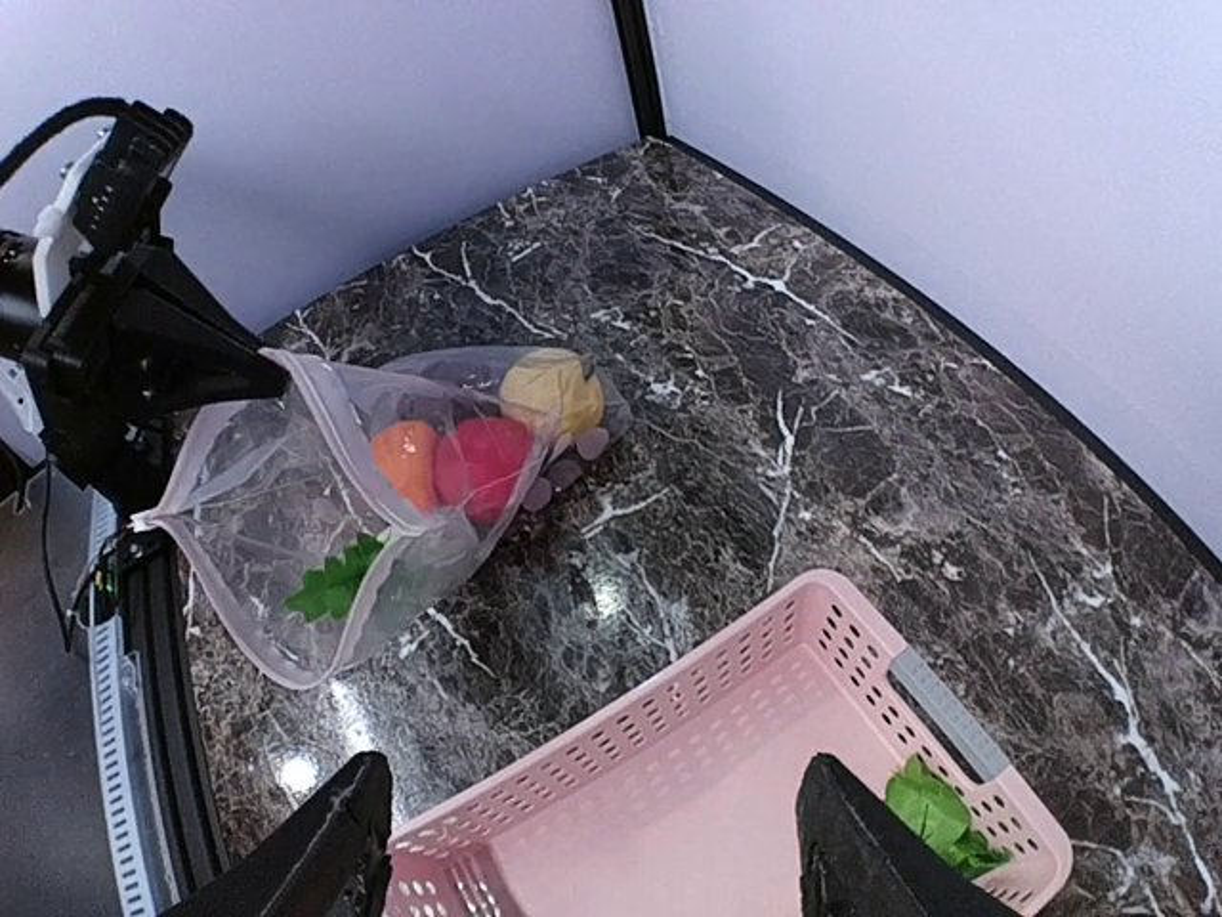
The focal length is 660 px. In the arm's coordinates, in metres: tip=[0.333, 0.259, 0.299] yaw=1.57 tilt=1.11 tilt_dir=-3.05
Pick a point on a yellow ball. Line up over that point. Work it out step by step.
Yellow ball: at (545, 390)
Where the gripper would land: (690, 859)
Error right in the image ≈ -0.079 m
Error up in the image ≈ 0.306 m
Image right, in the arm's axes = (cos(yaw), sin(yaw)) = (cos(1.57), sin(1.57)) = (0.001, 1.000)
Image up, in the arm's axes = (-sin(yaw), cos(yaw)) = (-1.000, 0.001)
Move = error right · image right + error up · image up = -0.079 · (0.001, 1.000) + 0.306 · (-1.000, 0.001) = (-0.306, -0.079) m
Goal = tip + move = (0.333, 0.259) + (-0.306, -0.079) = (0.027, 0.180) m
Length of the move = √((-0.306)² + (-0.079)²) = 0.316 m
Lined up before the move (within 0.02 m)? 0.316 ≥ 0.02, so no
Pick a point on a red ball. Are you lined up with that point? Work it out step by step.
Red ball: at (482, 459)
Where the gripper would land: (690, 859)
Error right in the image ≈ -0.117 m
Error up in the image ≈ 0.244 m
Image right, in the arm's axes = (cos(yaw), sin(yaw)) = (cos(1.57), sin(1.57)) = (0.001, 1.000)
Image up, in the arm's axes = (-sin(yaw), cos(yaw)) = (-1.000, 0.001)
Move = error right · image right + error up · image up = -0.117 · (0.001, 1.000) + 0.244 · (-1.000, 0.001) = (-0.244, -0.117) m
Goal = tip + move = (0.333, 0.259) + (-0.244, -0.117) = (0.089, 0.142) m
Length of the move = √((-0.244)² + (-0.117)²) = 0.271 m
Lined up (within 0.02 m)? 0.271 ≥ 0.02, so no
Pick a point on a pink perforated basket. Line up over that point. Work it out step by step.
Pink perforated basket: at (655, 810)
Where the gripper would land: (690, 859)
Error right in the image ≈ -0.019 m
Error up in the image ≈ 0.030 m
Image right, in the arm's axes = (cos(yaw), sin(yaw)) = (cos(1.57), sin(1.57)) = (0.001, 1.000)
Image up, in the arm's axes = (-sin(yaw), cos(yaw)) = (-1.000, 0.001)
Move = error right · image right + error up · image up = -0.019 · (0.001, 1.000) + 0.030 · (-1.000, 0.001) = (-0.030, -0.019) m
Goal = tip + move = (0.333, 0.259) + (-0.030, -0.019) = (0.303, 0.240) m
Length of the move = √((-0.030)² + (-0.019)²) = 0.036 m
Lined up before the move (within 0.02 m)? 0.036 ≥ 0.02, so no
